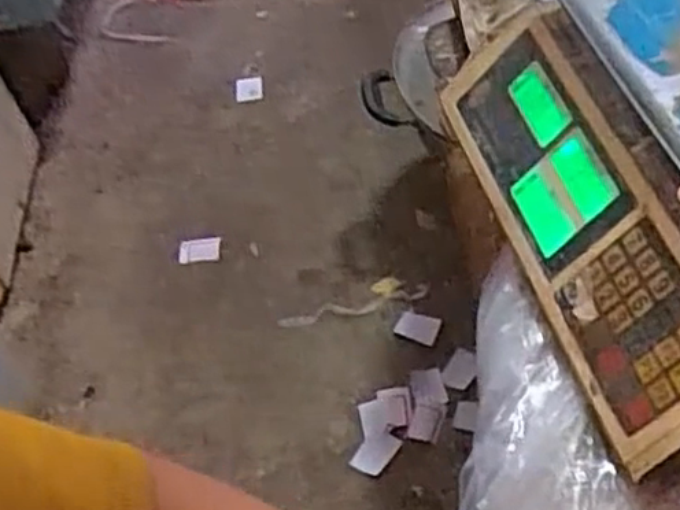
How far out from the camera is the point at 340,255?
127.4 centimetres

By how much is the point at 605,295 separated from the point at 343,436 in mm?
623

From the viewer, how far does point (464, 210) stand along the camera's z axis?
4.106 feet

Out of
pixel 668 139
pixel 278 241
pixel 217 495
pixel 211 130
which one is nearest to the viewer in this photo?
pixel 217 495

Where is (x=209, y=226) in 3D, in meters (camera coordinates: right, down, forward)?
(-0.182, -0.037, 1.367)

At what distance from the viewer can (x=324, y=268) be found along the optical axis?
1260mm

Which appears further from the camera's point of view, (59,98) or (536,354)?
(59,98)

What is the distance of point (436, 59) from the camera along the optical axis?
2.820ft

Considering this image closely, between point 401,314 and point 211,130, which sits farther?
point 211,130

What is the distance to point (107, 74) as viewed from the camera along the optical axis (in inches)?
62.67

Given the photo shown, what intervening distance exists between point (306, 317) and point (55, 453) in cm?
85.7

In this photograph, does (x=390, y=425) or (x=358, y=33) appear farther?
(x=358, y=33)

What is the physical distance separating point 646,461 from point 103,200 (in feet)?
3.677

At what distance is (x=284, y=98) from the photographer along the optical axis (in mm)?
1542

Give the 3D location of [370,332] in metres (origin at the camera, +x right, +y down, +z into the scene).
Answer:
(0.042, 0.102, 1.172)

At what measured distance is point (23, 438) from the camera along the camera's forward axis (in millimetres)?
343

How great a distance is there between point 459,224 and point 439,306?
0.452 feet

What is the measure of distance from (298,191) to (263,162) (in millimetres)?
94

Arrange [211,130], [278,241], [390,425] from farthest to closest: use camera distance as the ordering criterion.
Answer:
1. [211,130]
2. [278,241]
3. [390,425]

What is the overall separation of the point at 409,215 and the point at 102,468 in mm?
957

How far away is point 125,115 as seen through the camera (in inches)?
60.83

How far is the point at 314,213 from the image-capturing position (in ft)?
4.435

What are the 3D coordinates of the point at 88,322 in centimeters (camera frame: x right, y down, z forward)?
(-32.2, 9.4, 125.9)
